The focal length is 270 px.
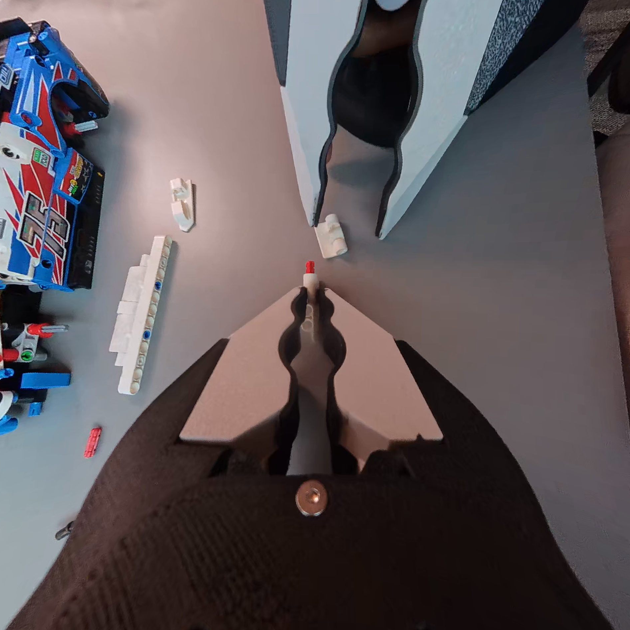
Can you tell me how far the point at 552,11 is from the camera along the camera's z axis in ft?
0.517

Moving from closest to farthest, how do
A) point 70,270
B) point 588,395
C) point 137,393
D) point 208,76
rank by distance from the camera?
point 588,395, point 137,393, point 70,270, point 208,76

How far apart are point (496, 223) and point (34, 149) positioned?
0.289 m

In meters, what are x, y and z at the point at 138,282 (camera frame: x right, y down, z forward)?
(-0.114, -0.021, 0.171)

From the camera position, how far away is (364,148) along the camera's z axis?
0.176 m

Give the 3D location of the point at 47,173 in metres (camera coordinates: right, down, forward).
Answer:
(-0.176, -0.094, 0.176)

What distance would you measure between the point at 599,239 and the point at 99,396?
0.297 metres

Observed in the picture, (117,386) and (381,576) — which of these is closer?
(381,576)

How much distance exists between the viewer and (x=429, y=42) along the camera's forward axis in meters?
0.098

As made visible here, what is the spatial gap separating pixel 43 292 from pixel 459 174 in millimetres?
289

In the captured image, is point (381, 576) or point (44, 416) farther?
point (44, 416)

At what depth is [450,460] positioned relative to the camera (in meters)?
0.060

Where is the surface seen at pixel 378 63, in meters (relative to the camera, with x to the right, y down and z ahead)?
(0.039, -0.157, 0.166)

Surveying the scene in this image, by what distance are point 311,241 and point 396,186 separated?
0.192 ft

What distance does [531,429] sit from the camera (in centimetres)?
12.6

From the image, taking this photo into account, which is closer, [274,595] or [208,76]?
[274,595]

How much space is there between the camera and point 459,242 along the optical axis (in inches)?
6.01

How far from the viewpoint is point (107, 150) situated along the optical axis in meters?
0.212

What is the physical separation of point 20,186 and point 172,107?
12.0 centimetres

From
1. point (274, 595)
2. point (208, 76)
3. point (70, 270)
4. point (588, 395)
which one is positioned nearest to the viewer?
point (274, 595)

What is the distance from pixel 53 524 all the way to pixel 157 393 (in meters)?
0.089

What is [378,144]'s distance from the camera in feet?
0.569

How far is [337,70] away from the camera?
4.16 inches
